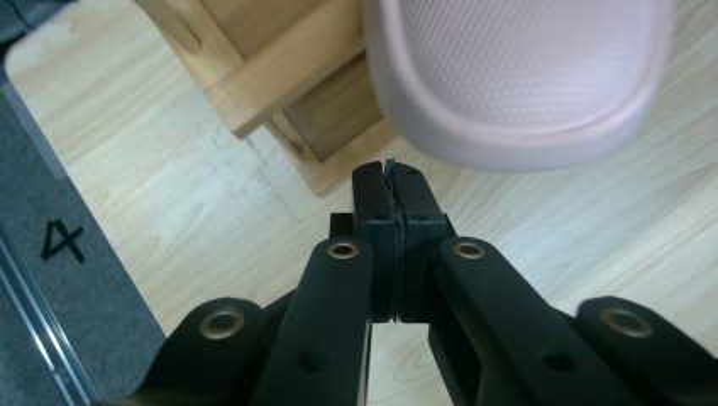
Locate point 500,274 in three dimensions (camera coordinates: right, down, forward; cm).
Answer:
(2.8, 1.4, 7.2)

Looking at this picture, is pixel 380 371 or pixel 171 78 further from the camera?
pixel 171 78

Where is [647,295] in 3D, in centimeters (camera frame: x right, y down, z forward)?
(24.0, 7.7, 30.0)

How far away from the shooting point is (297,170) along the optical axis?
0.330m

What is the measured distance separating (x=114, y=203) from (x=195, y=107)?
4.65 inches

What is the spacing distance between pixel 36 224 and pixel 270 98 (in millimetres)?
1366

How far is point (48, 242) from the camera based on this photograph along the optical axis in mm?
1109

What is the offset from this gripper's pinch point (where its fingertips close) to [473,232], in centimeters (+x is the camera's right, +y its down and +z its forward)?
(8.9, 1.9, 20.2)

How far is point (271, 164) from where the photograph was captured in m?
0.332

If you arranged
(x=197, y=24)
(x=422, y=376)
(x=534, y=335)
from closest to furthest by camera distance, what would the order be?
(x=534, y=335), (x=197, y=24), (x=422, y=376)

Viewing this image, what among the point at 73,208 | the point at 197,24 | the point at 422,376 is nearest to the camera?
the point at 197,24

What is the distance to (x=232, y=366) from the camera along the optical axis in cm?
5.3

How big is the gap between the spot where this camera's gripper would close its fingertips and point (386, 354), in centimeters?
23.1

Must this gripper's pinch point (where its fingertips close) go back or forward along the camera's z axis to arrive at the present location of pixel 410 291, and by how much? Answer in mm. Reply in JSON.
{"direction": "back", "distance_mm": 22}

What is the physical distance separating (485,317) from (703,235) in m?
0.359

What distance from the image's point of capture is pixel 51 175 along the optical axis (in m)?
1.123

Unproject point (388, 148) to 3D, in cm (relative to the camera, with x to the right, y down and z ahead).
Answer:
(2.8, -4.8, 32.4)

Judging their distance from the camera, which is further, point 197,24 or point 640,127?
point 640,127

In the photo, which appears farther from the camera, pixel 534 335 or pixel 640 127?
pixel 640 127

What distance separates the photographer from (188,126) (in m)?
0.341

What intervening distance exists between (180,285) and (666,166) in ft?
1.427

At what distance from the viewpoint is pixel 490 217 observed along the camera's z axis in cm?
31.5

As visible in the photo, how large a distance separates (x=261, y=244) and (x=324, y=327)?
279 millimetres

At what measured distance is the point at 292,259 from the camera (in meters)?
0.323

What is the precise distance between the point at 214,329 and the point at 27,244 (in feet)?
4.745

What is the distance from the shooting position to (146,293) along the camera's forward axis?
329mm

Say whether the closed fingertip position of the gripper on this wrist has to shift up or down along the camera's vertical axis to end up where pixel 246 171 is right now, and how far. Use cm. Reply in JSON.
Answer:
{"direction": "up", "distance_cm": 3.5}
